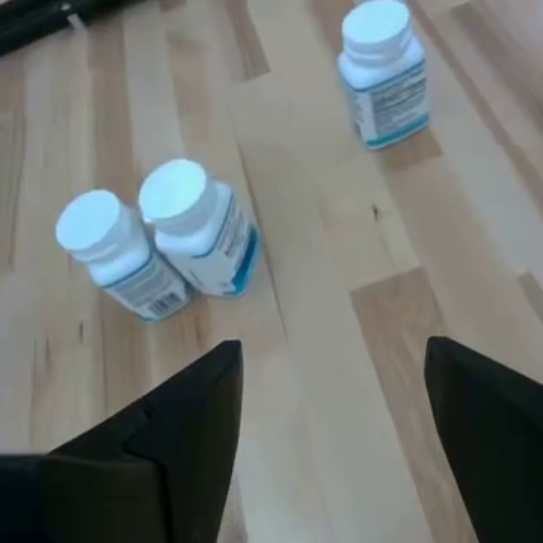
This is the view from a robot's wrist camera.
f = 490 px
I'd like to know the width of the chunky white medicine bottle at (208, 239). 2.0 inches
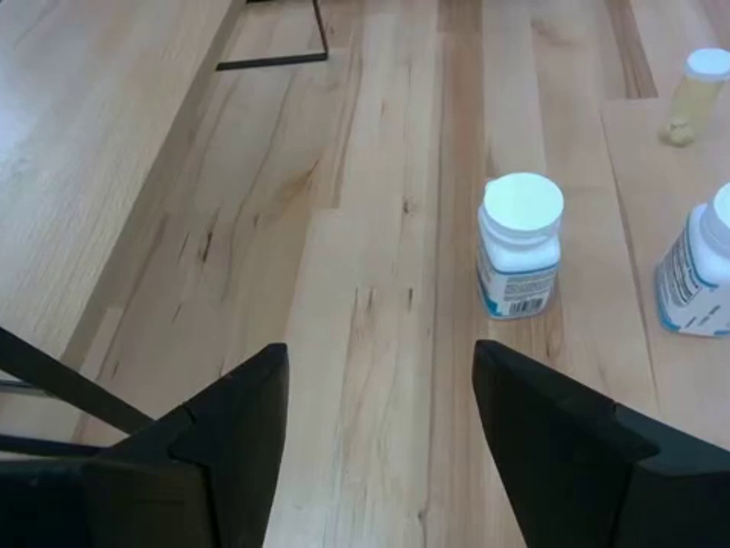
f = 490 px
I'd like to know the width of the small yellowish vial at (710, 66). 1.0 inches
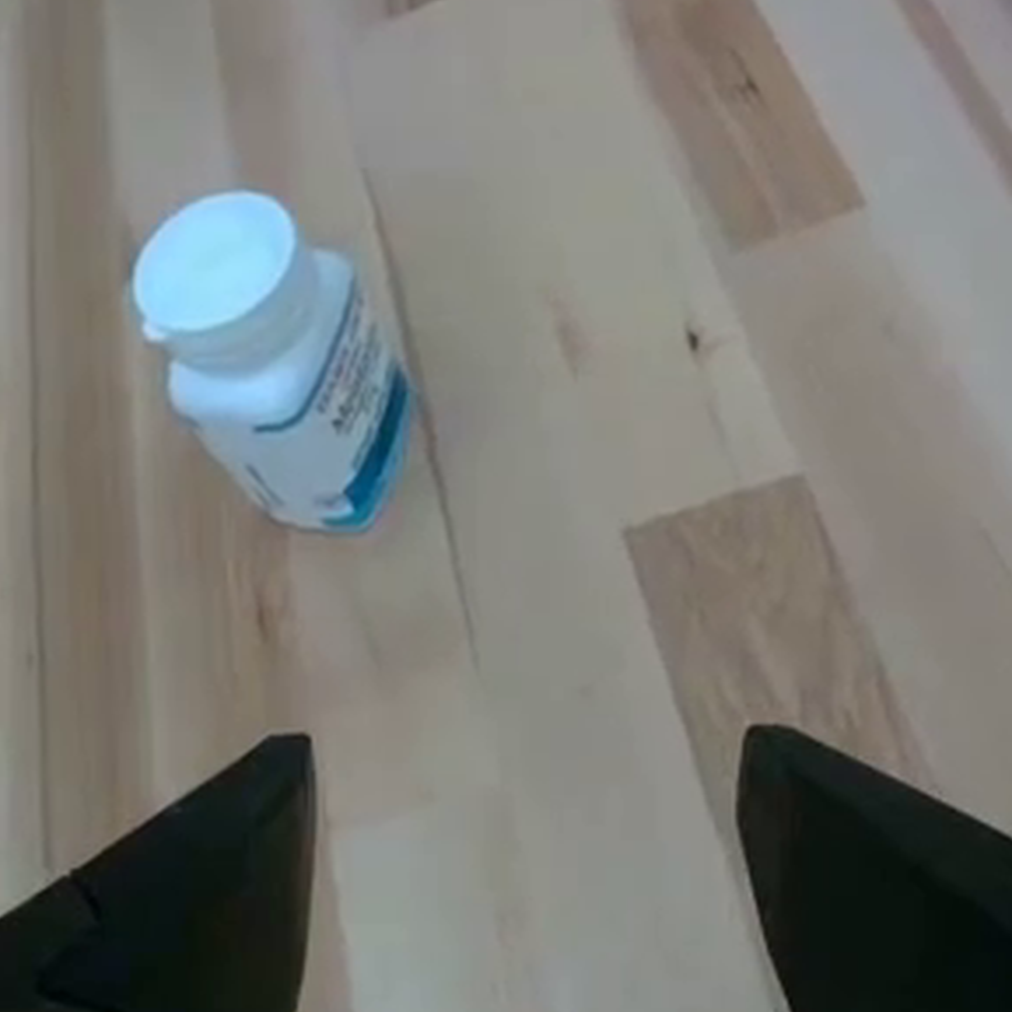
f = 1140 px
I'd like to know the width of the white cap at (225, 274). 1.6 inches
